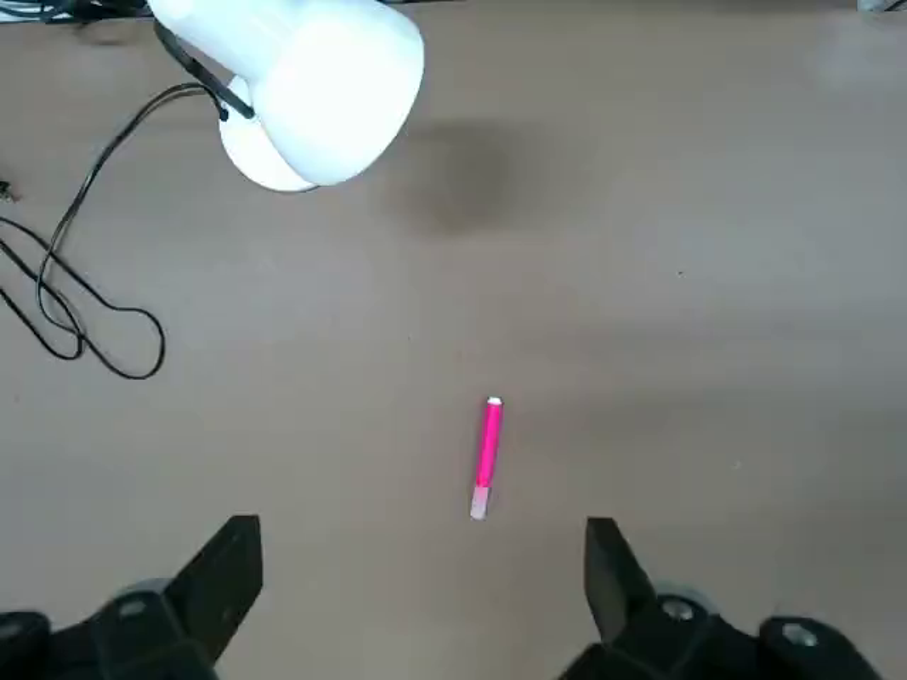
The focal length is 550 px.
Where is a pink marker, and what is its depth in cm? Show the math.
Location: (496, 407)
Opposite edges: (477, 519), (496, 397)
Span in the image = sqrt((496 - 477)^2 + (519 - 397)^2) = 123 px
Real span ≈ 13.5 cm
Distance = focal length * real span / span in the image = 550 * 13.5 / 123 = 60.4 cm
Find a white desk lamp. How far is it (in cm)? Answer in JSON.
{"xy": [329, 70], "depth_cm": 28.8}
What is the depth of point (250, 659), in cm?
61.3
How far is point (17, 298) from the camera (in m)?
0.582
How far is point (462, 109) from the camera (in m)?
0.576
